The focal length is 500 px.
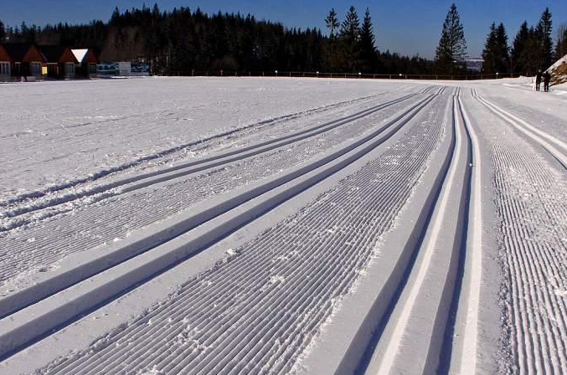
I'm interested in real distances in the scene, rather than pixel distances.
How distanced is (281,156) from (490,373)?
578 centimetres

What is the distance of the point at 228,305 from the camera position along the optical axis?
3.15 m

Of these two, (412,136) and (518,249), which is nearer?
(518,249)

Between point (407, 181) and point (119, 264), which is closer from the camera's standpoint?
point (119, 264)

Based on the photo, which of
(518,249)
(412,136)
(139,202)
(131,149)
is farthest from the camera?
(412,136)

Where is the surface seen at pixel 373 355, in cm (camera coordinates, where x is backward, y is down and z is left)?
(-267, 92, -49)

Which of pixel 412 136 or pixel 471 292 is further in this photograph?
pixel 412 136

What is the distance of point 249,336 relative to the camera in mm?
2805

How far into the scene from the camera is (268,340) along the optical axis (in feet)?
9.10

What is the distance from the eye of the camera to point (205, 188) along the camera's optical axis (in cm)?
581

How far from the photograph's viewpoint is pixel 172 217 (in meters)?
4.69

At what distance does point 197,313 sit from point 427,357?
1.37m

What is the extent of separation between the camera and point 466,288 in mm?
3489

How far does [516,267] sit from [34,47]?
6366cm

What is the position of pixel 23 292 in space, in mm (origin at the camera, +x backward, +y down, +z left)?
(-3124, 670, 1658)

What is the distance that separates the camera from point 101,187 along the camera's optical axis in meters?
5.72

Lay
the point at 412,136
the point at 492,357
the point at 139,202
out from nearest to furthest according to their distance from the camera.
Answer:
the point at 492,357 → the point at 139,202 → the point at 412,136

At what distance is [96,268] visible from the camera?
356 cm

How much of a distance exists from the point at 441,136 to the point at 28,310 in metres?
9.86

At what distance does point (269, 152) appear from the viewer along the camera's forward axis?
8.30 m

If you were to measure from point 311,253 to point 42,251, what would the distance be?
6.89 feet

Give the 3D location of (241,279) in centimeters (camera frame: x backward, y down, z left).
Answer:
(-352, 66, 30)

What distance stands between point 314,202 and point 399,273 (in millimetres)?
1882
